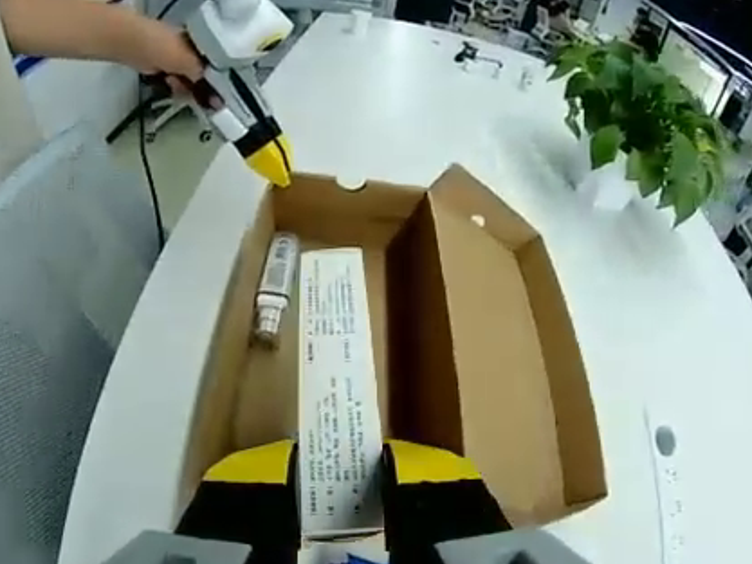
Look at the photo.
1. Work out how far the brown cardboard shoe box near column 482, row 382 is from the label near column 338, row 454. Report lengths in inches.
About 6.9 in
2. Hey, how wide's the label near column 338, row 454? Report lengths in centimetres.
About 2.5 cm
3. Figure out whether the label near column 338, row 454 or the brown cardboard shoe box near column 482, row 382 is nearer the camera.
The label
